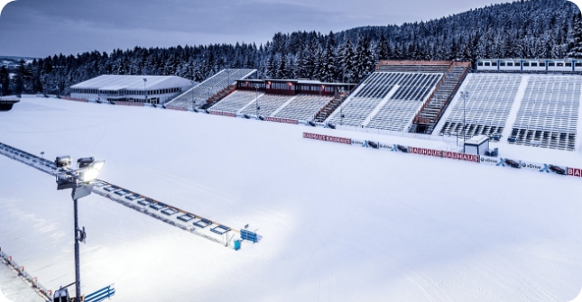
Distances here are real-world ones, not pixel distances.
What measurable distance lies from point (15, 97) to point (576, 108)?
83056 mm

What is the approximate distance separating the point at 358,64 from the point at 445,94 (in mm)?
18419

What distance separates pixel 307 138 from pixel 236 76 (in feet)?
142

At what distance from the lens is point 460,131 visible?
4009 cm

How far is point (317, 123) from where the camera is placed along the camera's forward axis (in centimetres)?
4575

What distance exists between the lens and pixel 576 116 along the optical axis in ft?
125

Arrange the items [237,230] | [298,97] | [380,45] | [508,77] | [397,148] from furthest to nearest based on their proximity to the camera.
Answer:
[380,45] > [298,97] > [508,77] > [397,148] > [237,230]

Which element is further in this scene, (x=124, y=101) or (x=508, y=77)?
(x=124, y=101)

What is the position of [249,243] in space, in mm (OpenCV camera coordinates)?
(-1734, 3883, 16875)

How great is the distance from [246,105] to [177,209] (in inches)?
1659

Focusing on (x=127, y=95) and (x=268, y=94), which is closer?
(x=268, y=94)

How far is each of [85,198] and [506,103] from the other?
41.2m

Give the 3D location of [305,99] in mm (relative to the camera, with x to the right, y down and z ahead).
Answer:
(2070, -7374, 57906)

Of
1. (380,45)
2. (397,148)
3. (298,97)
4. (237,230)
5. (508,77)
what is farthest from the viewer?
(380,45)

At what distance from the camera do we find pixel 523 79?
48.1 meters

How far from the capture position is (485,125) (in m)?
39.8

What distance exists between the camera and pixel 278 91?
62.7 m

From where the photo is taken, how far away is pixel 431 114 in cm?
4403

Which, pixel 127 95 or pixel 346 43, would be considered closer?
pixel 346 43

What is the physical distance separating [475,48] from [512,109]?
33351 millimetres

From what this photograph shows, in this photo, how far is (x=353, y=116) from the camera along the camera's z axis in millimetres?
48344

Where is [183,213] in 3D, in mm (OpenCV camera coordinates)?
(-5355, 3105, 20141)

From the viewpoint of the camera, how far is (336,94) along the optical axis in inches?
2202
